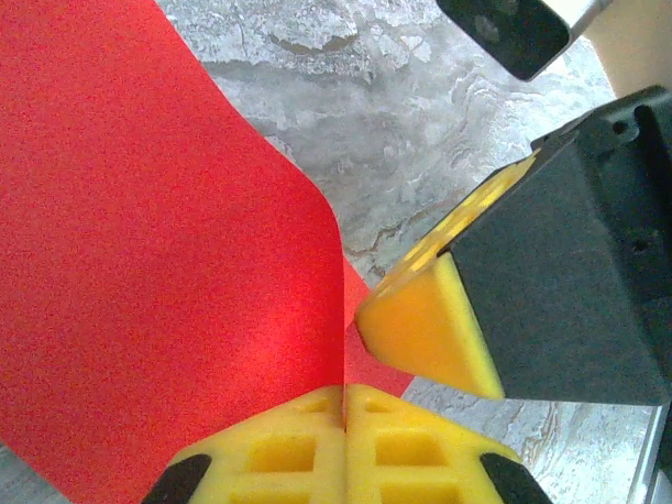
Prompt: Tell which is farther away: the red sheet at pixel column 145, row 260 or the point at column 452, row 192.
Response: the point at column 452, row 192

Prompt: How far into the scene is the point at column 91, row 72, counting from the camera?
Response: about 11.2 cm

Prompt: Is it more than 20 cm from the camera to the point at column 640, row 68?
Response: no

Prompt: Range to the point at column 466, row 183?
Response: about 19.1 cm

